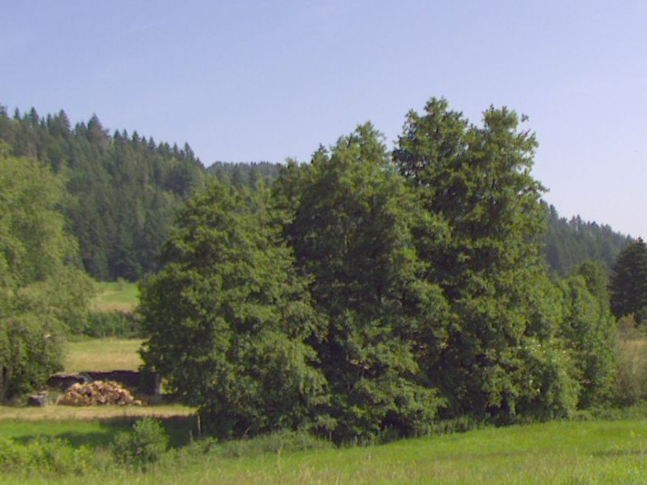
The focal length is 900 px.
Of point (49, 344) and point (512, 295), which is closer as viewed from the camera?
point (512, 295)

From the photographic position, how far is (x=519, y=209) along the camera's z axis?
2326 inches

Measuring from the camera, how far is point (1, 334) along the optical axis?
64966 mm

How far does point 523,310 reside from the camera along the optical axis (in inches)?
2229

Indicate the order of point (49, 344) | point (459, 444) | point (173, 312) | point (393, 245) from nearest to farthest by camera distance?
point (459, 444) < point (173, 312) < point (393, 245) < point (49, 344)

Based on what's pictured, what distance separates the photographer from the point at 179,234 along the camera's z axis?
160 feet

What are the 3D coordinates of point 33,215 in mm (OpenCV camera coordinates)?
(-22059, -1884, 69452)

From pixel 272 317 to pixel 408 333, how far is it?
334 inches

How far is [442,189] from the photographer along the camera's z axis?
57.1m

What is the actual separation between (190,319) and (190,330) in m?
1.19

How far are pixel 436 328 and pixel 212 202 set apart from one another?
14437 millimetres

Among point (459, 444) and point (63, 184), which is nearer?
point (459, 444)

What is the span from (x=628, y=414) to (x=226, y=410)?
2539 cm

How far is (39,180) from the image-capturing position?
69.8m

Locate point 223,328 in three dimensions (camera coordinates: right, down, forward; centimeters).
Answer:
(-533, 441, 4789)

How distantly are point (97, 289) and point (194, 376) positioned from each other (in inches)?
1081

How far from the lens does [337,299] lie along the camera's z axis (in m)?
52.7

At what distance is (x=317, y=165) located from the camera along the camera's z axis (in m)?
54.9

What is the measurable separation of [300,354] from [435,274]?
37.1 feet

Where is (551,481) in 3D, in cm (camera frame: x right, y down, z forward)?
(213, 214, 822)

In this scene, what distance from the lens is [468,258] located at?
5926 cm

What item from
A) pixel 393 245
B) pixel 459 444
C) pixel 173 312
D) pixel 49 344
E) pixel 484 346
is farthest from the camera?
pixel 49 344

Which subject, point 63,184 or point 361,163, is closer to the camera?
point 361,163
